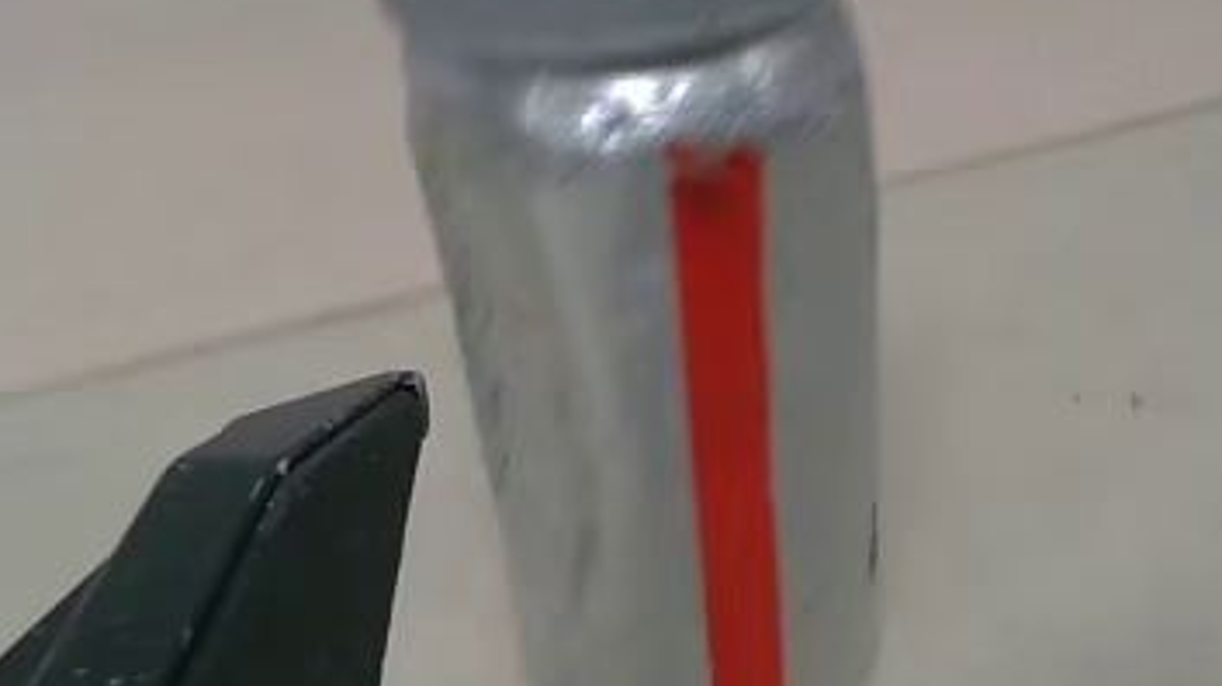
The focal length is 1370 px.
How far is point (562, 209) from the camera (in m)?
0.14
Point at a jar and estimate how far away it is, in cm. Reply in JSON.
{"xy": [662, 427], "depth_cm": 15.7}
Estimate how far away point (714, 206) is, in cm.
14.4
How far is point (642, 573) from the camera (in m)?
0.17
